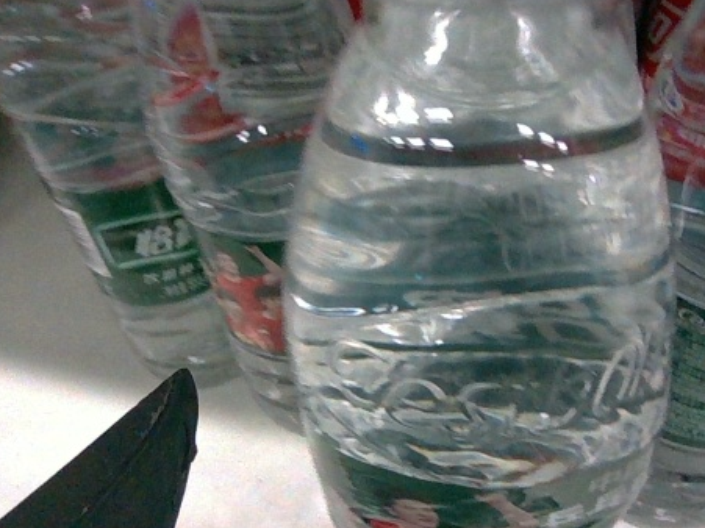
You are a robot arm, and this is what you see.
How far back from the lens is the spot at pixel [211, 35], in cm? 14.6 cm
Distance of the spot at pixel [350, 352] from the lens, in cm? 8.1 cm
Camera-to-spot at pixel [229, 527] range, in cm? 23.9 cm
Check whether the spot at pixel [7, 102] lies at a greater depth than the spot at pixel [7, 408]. no
